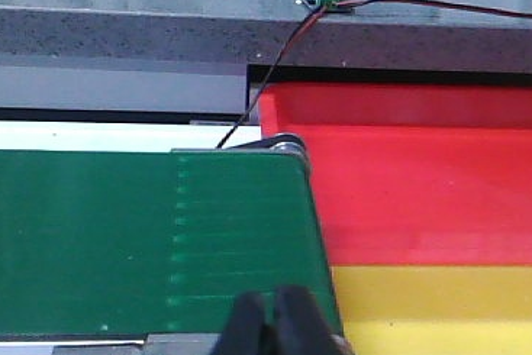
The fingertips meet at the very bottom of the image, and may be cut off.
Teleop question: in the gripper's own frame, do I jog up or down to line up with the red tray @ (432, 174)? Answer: down
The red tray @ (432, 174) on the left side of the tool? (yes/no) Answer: no
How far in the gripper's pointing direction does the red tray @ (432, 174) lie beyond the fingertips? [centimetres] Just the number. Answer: 39.3
